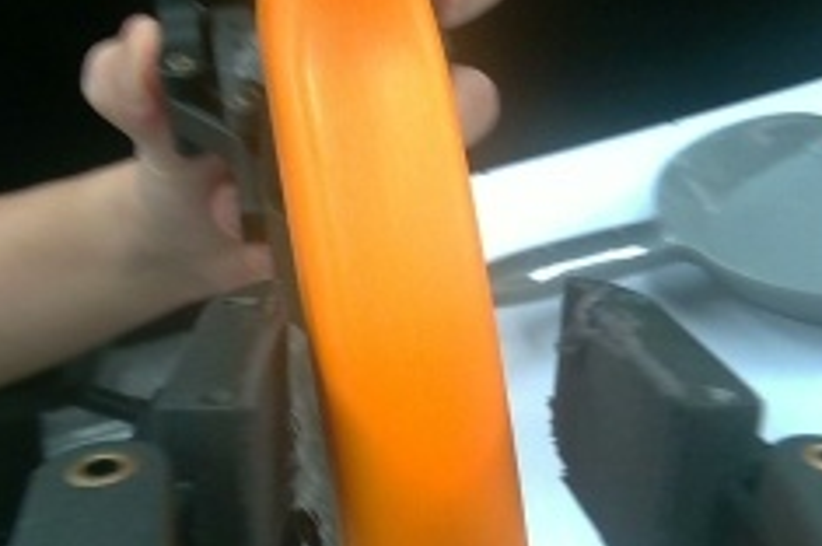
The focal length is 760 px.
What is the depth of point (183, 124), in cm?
15.8
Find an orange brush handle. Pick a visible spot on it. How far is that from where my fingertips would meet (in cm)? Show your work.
Where the fingertips would meet: pixel (429, 408), depth ≈ 11.2 cm
Orange brush handle: pixel (372, 166), depth ≈ 8.4 cm
Ahead = object depth - fingertip depth = 8.4 - 11.2 = -2.8 cm
Right of the fingertips ≈ -0.8 cm
Down from the fingertips ≈ -2.9 cm
Total distance = sqrt(ahead^2 + right^2 + down^2) = sqrt((-2.8)^2 + (-0.8)^2 + (-2.9)^2) = 4.1 cm
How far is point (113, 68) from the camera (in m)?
0.17
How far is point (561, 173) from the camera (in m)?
0.46
